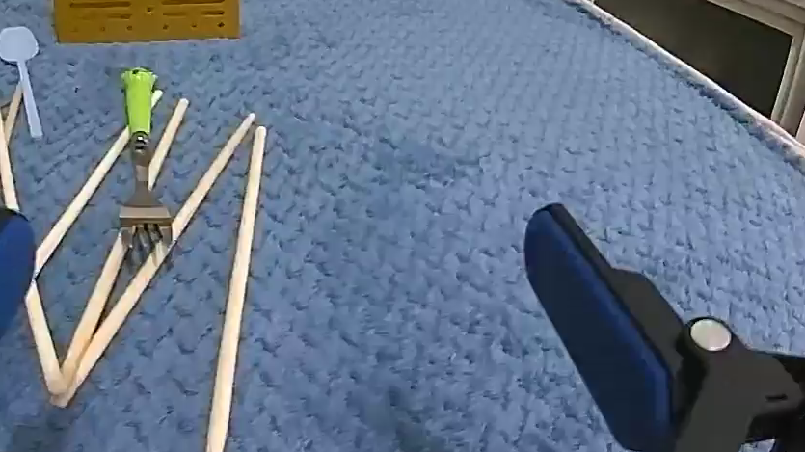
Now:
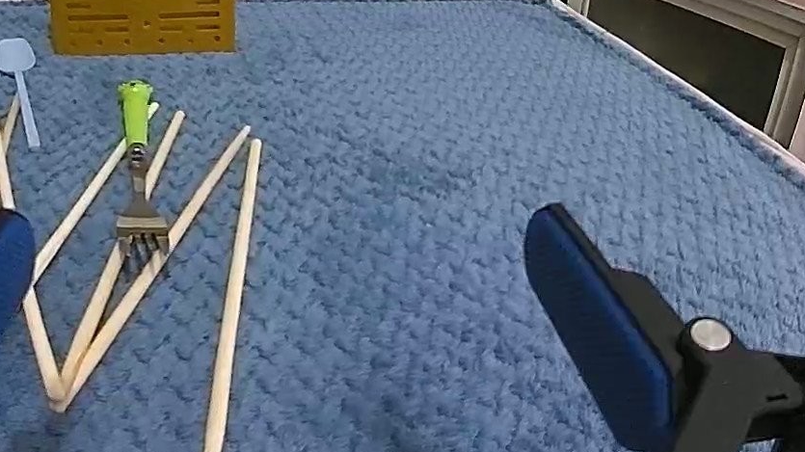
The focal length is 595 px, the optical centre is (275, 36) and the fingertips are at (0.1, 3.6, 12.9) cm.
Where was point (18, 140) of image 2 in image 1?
[20, 129]
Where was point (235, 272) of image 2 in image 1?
[239, 262]
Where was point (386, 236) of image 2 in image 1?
[392, 225]
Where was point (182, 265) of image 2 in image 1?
[186, 256]
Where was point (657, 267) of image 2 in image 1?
[666, 257]
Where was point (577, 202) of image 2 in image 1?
[586, 190]
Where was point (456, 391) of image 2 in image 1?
[463, 385]
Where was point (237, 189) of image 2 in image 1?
[241, 177]
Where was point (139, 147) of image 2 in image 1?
[142, 136]
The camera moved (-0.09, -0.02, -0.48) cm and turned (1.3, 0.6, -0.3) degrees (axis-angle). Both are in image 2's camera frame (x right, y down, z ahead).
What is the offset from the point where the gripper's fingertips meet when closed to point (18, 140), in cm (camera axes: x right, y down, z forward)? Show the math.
Same point in image 1: (20, 129)
Lens distortion: too large to triangulate
Estimated depth ≈ 33.7 cm
Right of the camera ≈ -15.8 cm
Down from the camera ≈ 6.4 cm
From the fingertips = (right, down, depth) - fingertips = (-15.8, 6.4, 33.7) - (0.1, 3.6, 12.9) = (-15.9, 2.8, 20.8) cm
Between the fingers? no
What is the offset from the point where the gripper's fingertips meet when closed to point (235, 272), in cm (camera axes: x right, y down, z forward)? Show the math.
Same point in image 1: (239, 262)
Lens distortion: small
With the camera's turn undone = (239, 262) rotated by (-1.3, -0.6, 0.3) degrees = (231, 278)
Disparity in y = 278 - 272 = 6 px, too small to triangulate
Estimated depth ≈ 23.8 cm
Right of the camera ≈ -1.7 cm
Down from the camera ≈ 10.0 cm
From the fingertips = (right, down, depth) - fingertips = (-1.7, 10.0, 23.8) - (0.1, 3.6, 12.9) = (-1.8, 6.4, 10.9) cm
Between the fingers? no
